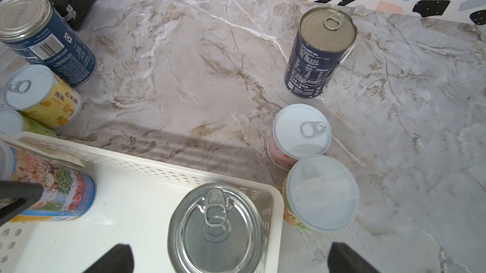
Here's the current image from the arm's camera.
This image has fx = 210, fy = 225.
1. which closer to fingertip, the dark tin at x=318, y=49 or the blue chicken noodle can at x=215, y=237
The blue chicken noodle can.
2. Could you tell me how far to the left or right the plastic-lidded can at x=318, y=191 is from the fingers? In cm, please.
Right: 9.0 centimeters.
3. quick check: the pink can at x=295, y=136 left or right of the tool tip
Right.
4. How deep is the plastic-lidded can at x=318, y=191 relative to the fingertips, in the gripper's pointing direction? In cm, please.
11.1 centimeters.
